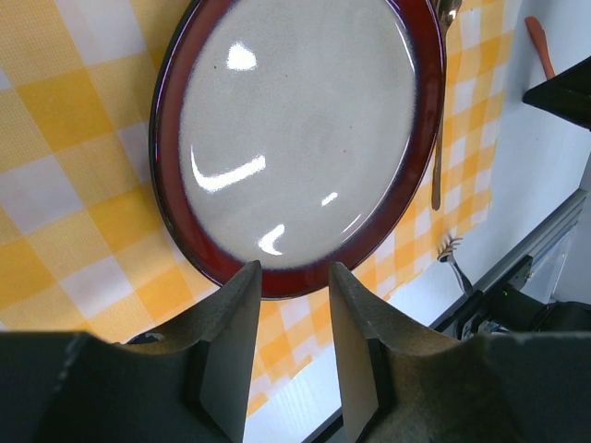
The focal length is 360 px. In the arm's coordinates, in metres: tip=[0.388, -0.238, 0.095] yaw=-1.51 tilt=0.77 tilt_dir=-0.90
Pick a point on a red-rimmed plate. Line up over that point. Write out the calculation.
Red-rimmed plate: pixel (296, 110)
Where the gripper would land: (221, 217)
Error right in the image ≈ 0.049 m
Error up in the image ≈ 0.050 m
Image right, in the arm's axes = (cos(yaw), sin(yaw)) = (cos(-1.51), sin(-1.51)) = (0.061, -0.998)
Image up, in the arm's axes = (-sin(yaw), cos(yaw)) = (0.998, 0.061)
Move = error right × image right + error up × image up = 0.049 × (0.061, -0.998) + 0.050 × (0.998, 0.061) = (0.053, -0.046) m
Goal = tip + move = (0.388, -0.238) + (0.053, -0.046) = (0.441, -0.284) m
Distance to move = √(0.053² + (-0.046)²) = 0.070 m
Already lined up (within 0.02 m)? 0.070 ≥ 0.02, so no
